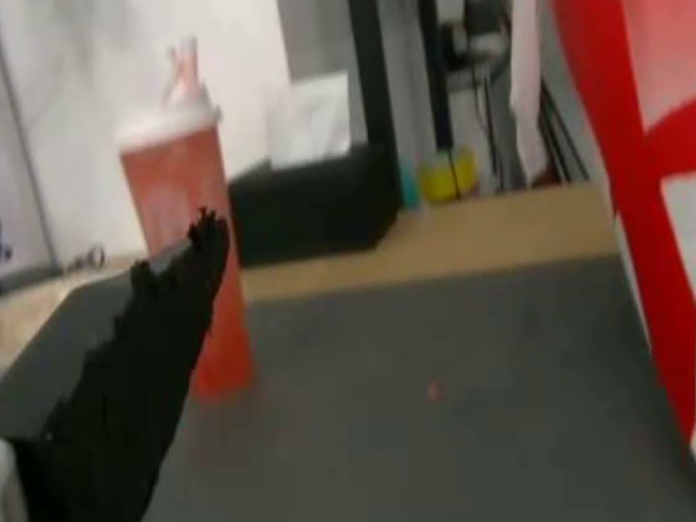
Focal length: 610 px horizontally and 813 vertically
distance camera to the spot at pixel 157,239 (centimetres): 50.5
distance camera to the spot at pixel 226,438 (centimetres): 47.9
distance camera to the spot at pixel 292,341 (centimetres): 60.1
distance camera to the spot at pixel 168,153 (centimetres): 48.6
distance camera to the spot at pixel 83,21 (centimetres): 109.0
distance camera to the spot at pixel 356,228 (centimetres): 80.9
